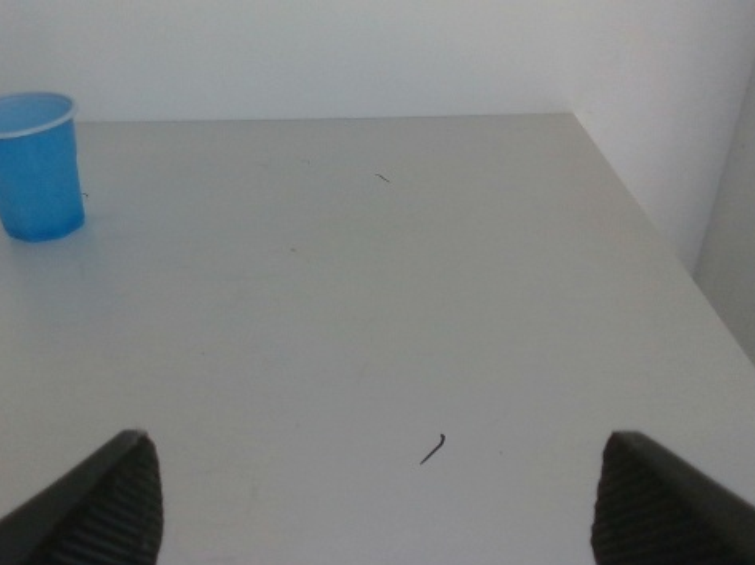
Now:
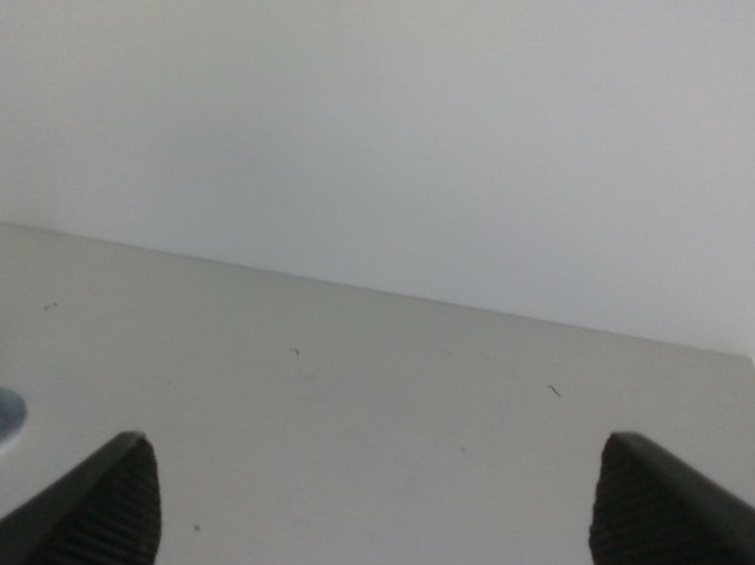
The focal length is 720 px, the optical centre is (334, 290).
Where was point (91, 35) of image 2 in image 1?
out of view
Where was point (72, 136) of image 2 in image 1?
out of view
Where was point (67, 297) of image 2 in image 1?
out of view
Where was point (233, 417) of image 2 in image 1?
[10, 271]
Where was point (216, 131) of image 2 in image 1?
out of view
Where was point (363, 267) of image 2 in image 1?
[144, 100]
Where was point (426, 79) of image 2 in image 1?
out of view
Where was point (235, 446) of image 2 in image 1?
[15, 298]
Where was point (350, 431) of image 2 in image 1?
[153, 256]
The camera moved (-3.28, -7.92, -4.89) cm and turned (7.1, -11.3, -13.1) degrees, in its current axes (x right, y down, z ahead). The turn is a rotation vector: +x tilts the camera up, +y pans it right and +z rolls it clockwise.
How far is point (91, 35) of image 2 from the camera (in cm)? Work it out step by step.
Match in image 1: out of view, so can't triangulate
Depth ≈ 64.9 cm
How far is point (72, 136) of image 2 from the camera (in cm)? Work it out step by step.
Match in image 1: out of view, so can't triangulate
Depth ≈ 70.4 cm
